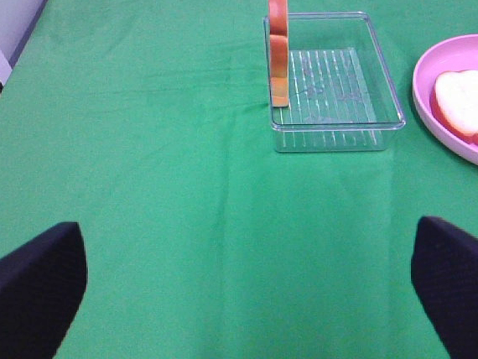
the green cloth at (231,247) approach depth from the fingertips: 0.219 meters
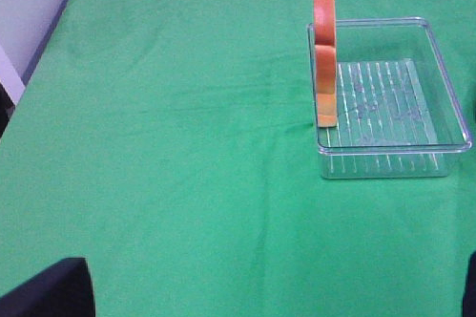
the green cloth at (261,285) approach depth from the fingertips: 0.221 meters
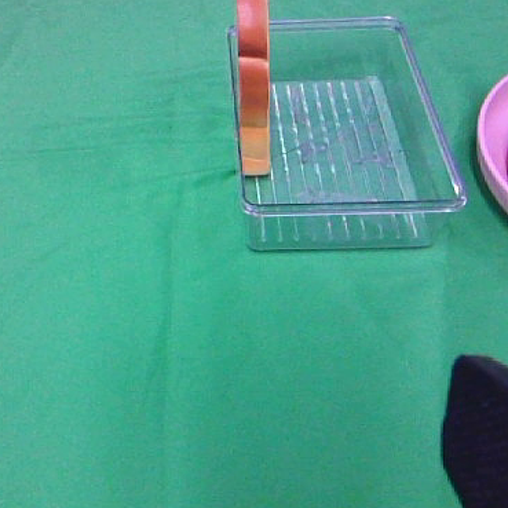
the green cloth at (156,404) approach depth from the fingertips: 0.222 meters
